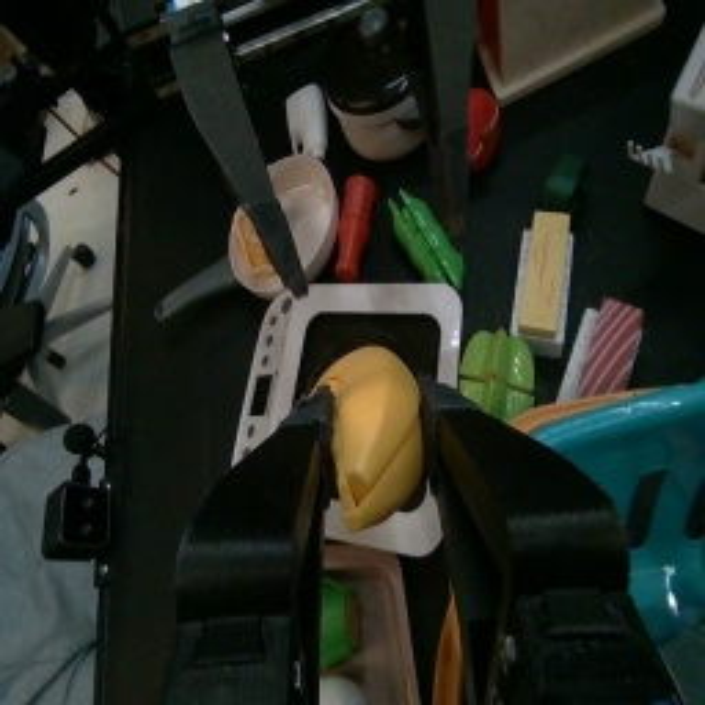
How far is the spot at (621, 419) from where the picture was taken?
Approx. 7 inches.

